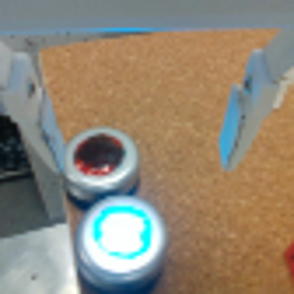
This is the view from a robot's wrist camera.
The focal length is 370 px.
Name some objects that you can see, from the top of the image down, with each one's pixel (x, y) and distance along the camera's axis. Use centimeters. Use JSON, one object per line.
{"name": "black keyboard", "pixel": [12, 152], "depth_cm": 172.5}
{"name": "red object", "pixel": [99, 155], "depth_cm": 30.4}
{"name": "glowing blue button", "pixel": [124, 232], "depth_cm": 26.1}

